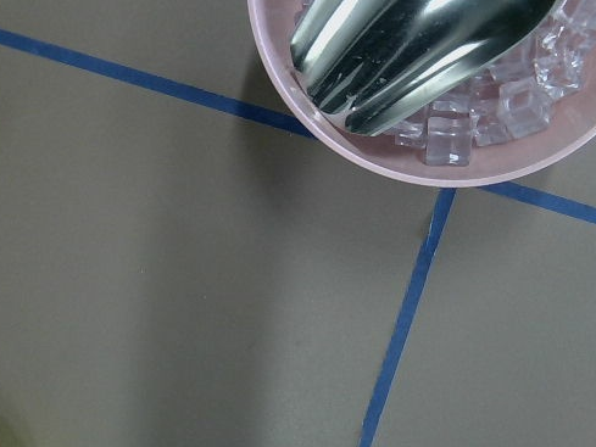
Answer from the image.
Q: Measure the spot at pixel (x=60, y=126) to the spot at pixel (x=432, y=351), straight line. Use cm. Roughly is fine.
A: 29 cm
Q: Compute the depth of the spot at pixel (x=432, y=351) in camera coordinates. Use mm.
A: 373 mm
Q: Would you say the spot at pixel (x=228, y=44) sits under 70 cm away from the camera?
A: yes
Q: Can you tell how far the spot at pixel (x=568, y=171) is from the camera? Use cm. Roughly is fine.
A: 36 cm
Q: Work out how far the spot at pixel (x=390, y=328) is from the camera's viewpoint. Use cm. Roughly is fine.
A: 37 cm
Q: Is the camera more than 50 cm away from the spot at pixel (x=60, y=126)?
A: no
